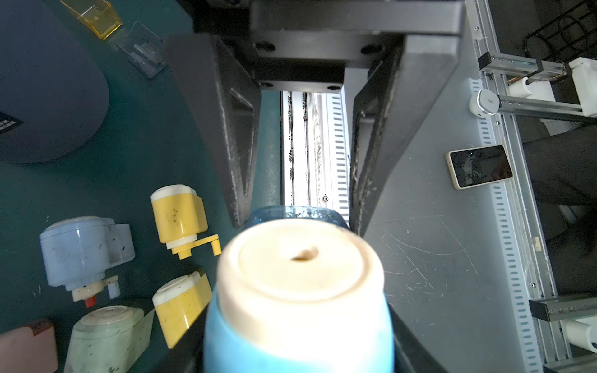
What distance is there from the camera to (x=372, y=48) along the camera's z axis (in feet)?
0.241

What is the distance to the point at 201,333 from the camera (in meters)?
0.060

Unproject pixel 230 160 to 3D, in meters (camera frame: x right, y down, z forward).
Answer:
(-0.025, -0.007, 0.082)

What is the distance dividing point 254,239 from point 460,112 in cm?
59.8

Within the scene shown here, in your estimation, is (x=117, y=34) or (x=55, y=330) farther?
(x=117, y=34)

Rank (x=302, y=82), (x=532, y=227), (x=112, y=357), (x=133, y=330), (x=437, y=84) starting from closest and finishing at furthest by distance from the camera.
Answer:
(x=437, y=84)
(x=302, y=82)
(x=112, y=357)
(x=133, y=330)
(x=532, y=227)

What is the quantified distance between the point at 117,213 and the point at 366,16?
0.393 m

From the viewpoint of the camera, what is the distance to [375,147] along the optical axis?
77 mm

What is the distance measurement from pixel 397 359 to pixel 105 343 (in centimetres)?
29.7

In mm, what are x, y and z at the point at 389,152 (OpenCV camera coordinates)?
(35, -9, 77)

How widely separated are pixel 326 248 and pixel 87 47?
1.679 ft

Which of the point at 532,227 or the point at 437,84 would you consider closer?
the point at 437,84

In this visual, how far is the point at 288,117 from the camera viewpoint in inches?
15.73

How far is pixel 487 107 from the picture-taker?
461 millimetres

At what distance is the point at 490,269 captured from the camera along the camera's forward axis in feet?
1.379

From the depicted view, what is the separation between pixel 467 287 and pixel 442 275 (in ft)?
0.187

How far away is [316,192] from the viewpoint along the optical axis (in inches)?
15.02

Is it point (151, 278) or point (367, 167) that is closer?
point (367, 167)

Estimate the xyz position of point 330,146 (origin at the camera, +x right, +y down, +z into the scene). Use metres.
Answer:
(0.068, -0.061, 0.402)

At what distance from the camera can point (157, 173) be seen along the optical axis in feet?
1.098

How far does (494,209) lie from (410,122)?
21.69 inches

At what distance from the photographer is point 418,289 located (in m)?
0.381

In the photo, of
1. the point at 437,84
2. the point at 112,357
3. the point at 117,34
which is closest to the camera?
the point at 437,84
